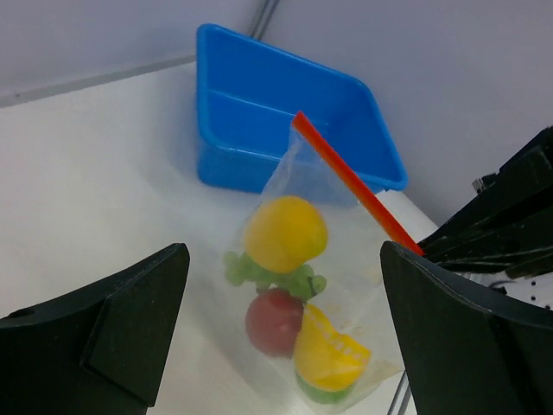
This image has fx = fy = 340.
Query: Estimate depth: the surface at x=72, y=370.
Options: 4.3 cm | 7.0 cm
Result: 7.0 cm
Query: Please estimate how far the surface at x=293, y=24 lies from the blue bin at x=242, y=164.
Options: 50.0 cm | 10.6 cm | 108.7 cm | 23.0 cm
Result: 50.0 cm
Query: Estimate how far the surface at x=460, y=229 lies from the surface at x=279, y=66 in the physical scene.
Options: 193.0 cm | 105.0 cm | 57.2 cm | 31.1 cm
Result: 57.2 cm
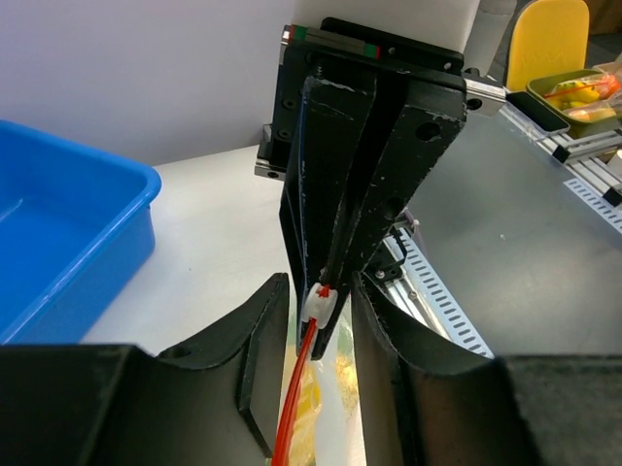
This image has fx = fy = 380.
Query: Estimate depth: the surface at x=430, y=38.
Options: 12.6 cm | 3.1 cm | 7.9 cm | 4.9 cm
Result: 12.6 cm
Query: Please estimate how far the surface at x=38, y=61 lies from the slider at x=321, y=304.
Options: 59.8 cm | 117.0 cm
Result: 59.8 cm
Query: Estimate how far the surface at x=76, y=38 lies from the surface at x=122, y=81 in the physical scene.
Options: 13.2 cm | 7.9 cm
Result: 7.9 cm
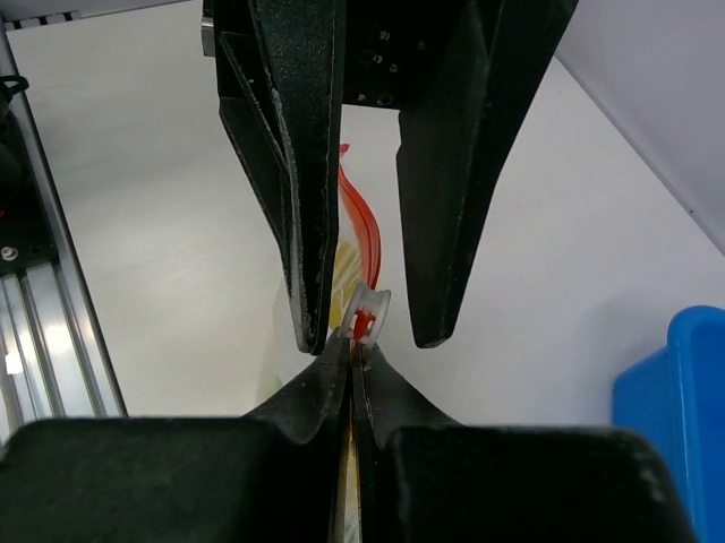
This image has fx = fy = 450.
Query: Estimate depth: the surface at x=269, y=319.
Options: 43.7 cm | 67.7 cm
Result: 43.7 cm
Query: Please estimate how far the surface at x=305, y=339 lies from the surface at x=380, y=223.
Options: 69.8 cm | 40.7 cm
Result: 40.7 cm
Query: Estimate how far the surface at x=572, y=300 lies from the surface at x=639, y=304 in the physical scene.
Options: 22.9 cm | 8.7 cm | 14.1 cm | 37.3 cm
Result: 8.7 cm
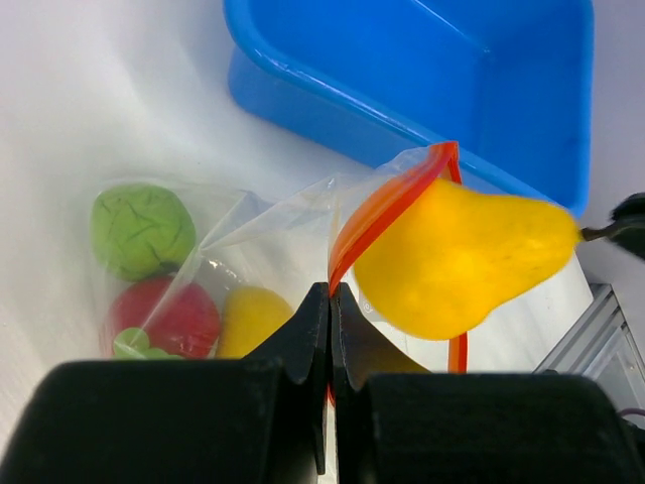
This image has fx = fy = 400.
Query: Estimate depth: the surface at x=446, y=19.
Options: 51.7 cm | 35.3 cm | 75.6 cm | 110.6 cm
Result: 51.7 cm
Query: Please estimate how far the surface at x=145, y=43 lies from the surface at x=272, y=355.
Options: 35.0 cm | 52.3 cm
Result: 35.0 cm
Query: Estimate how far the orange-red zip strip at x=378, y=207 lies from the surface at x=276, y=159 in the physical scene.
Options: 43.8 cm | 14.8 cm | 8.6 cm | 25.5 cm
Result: 25.5 cm
